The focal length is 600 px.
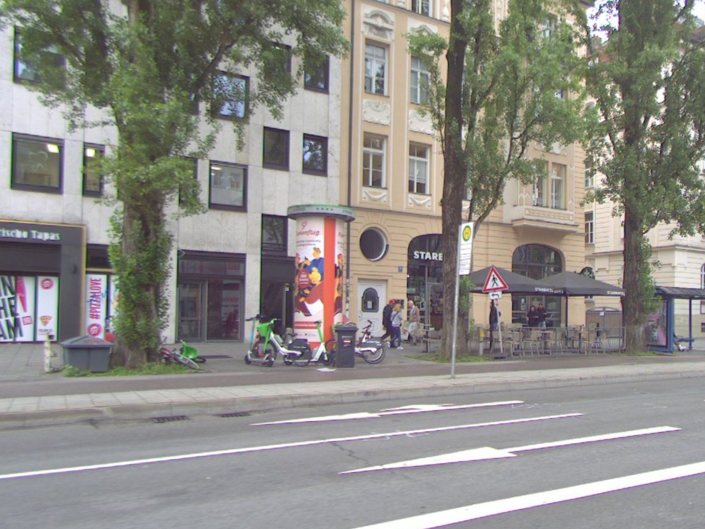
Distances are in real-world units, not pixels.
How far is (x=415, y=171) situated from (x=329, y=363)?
14.9m

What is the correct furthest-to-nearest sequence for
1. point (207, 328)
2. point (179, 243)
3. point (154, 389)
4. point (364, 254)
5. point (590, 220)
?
point (590, 220), point (364, 254), point (207, 328), point (179, 243), point (154, 389)

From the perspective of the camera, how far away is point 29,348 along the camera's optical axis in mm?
17269

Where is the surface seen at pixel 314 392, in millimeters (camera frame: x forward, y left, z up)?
(10357, 654, -2133)

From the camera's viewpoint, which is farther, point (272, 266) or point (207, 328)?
point (207, 328)

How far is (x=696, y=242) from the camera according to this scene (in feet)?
118

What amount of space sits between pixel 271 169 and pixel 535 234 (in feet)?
45.9

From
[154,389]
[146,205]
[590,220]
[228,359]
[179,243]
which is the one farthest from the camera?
[590,220]

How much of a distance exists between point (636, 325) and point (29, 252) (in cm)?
2162

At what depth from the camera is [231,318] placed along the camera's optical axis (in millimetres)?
25511

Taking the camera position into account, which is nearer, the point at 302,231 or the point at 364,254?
the point at 302,231

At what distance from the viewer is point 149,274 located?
14504 millimetres

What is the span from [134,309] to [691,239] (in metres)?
34.1

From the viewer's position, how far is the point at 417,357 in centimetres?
1666

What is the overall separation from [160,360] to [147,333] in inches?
27.0

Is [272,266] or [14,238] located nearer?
[14,238]

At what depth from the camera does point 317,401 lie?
399 inches

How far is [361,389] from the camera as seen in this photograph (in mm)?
10775

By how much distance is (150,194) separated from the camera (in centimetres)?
1411

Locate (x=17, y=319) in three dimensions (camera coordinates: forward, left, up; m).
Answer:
(20.69, 10.95, -1.75)

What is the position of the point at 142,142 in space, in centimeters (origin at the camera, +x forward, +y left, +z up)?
(1327, 441, 245)

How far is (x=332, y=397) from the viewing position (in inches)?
409

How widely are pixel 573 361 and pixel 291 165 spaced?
13605 mm
